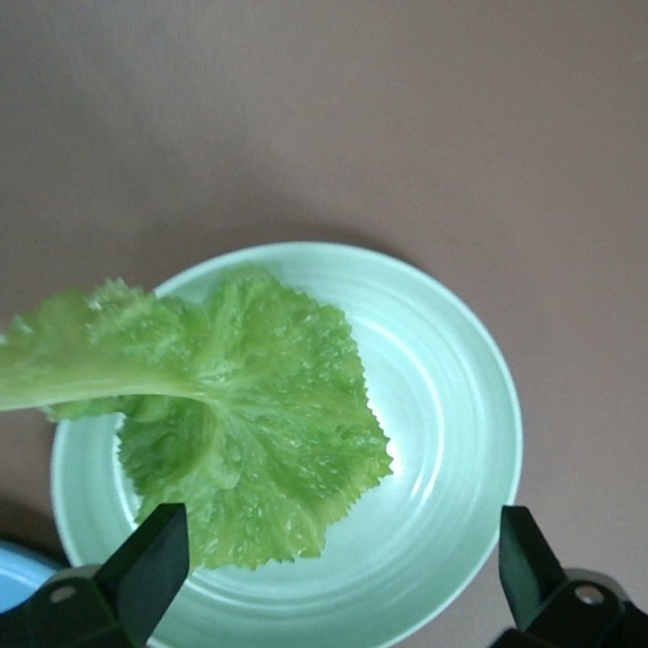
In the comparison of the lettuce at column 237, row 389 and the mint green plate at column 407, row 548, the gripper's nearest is the lettuce.
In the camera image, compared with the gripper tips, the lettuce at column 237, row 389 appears higher.
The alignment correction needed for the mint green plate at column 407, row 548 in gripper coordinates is 25 mm to the right and 53 mm down.
